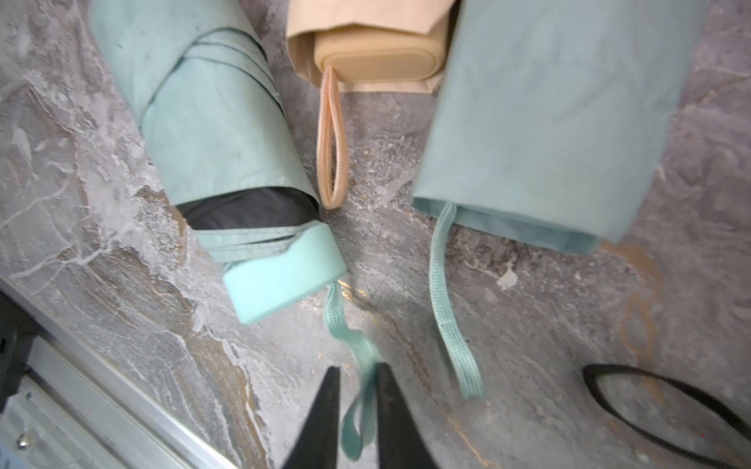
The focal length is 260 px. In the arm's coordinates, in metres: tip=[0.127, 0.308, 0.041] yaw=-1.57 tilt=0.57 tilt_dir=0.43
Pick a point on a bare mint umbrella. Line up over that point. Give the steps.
Bare mint umbrella: pixel (219, 134)
Spot straight below the gripper: (379, 350)
Error right in the image ≈ -0.055 m
Error up in the image ≈ 0.086 m
Image right, in the arm's axes = (cos(yaw), sin(yaw)) = (cos(-1.57), sin(-1.57)) = (0.001, -1.000)
Image up, in the arm's axes = (-sin(yaw), cos(yaw)) = (1.000, 0.001)
Move = error right · image right + error up · image up = -0.055 · (0.001, -1.000) + 0.086 · (1.000, 0.001) = (0.086, 0.055) m
Target = tip + move = (0.127, 0.308) + (0.086, 0.055) = (0.213, 0.363) m
Distance to move = √(0.086² + 0.055²) = 0.102 m
Lined up already (within 0.02 m)? 0.102 ≥ 0.02, so no
